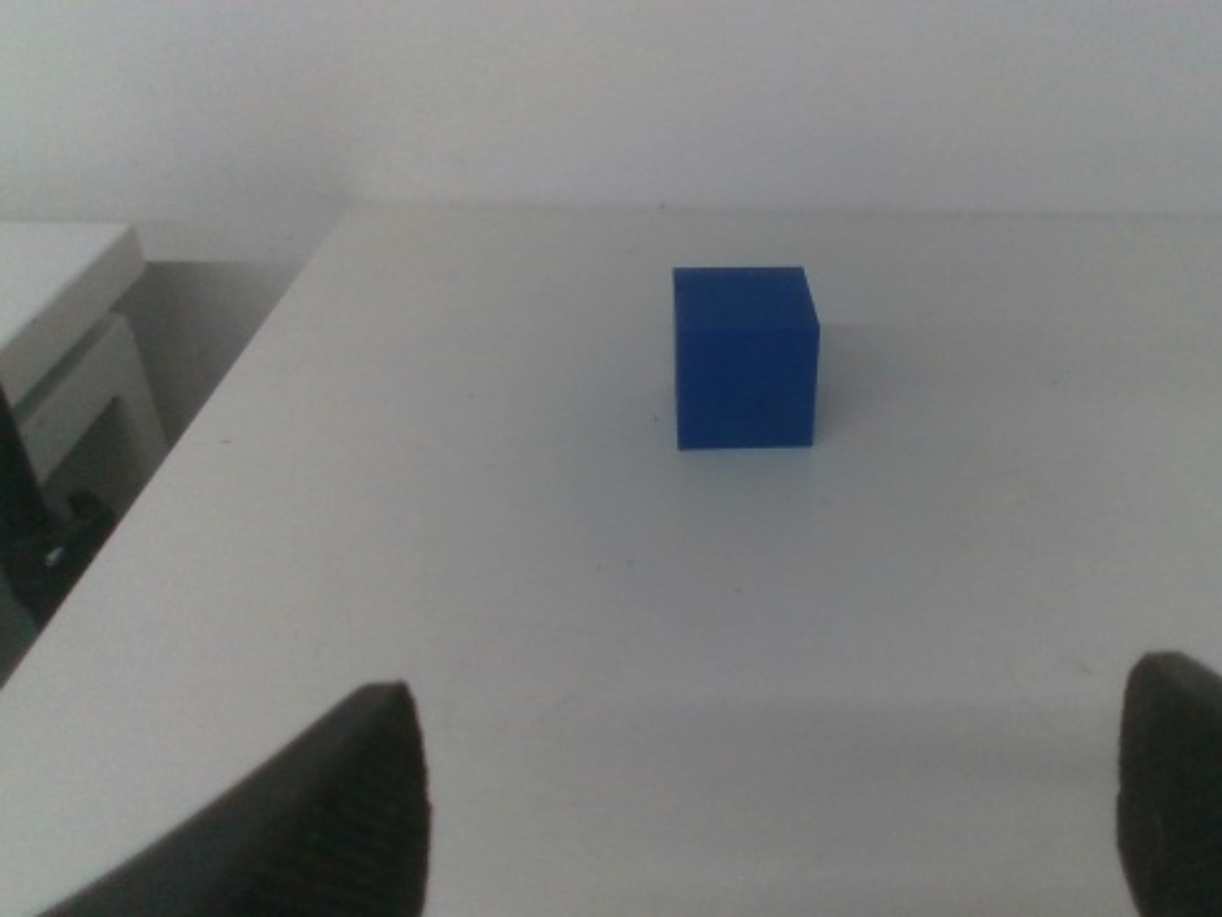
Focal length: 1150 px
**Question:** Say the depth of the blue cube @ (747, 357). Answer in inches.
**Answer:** approx. 16.1 in

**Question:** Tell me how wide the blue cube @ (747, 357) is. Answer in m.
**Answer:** approx. 0.051 m

